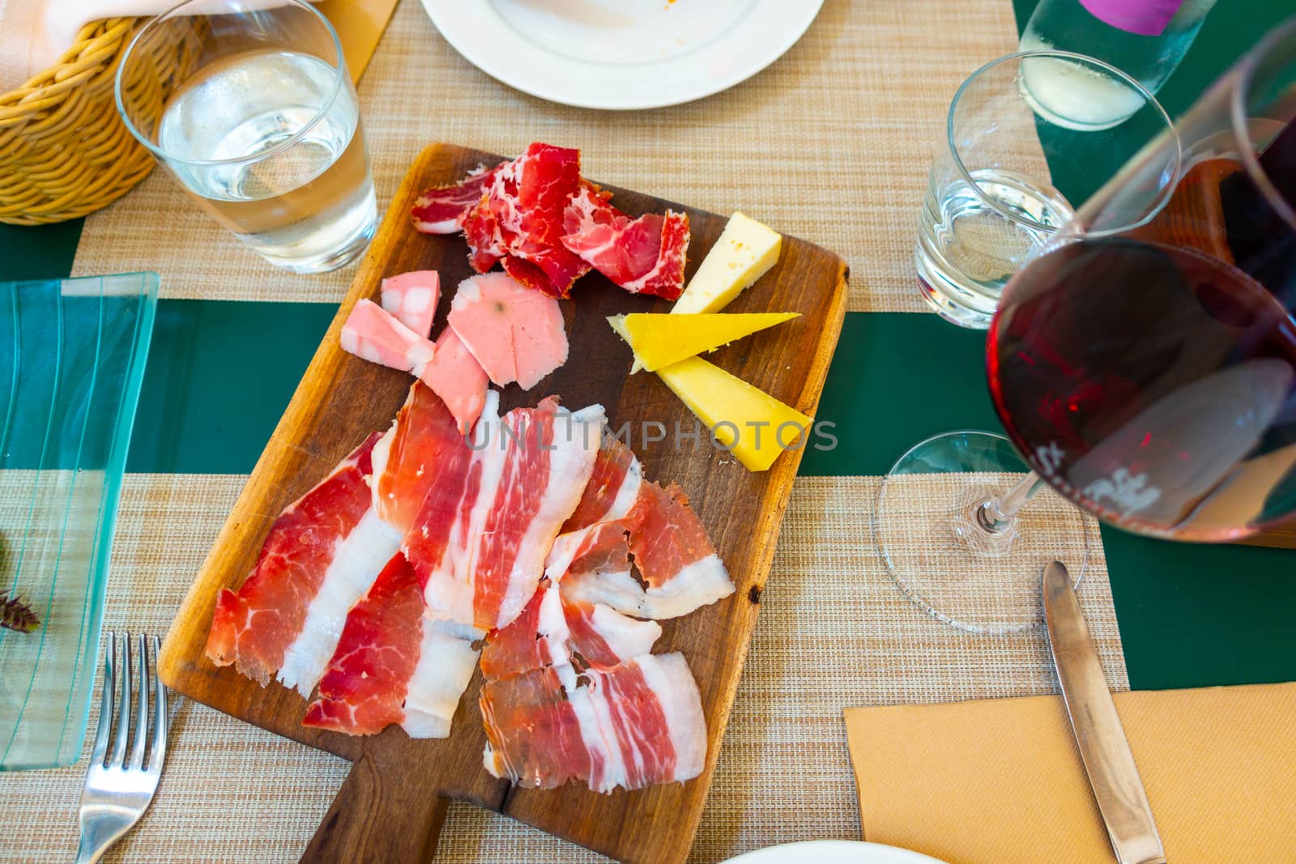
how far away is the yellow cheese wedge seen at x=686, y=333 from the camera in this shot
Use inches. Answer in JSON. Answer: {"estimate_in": 15.1}
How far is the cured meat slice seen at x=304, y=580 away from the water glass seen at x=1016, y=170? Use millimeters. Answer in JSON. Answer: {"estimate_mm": 304}
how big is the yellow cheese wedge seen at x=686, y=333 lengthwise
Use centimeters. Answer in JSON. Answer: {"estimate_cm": 6.1}
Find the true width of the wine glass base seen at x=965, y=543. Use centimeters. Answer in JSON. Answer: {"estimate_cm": 7.7}
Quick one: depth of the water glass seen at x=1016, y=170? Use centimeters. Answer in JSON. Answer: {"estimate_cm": 42.8}
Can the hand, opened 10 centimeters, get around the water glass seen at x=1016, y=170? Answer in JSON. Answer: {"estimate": true}
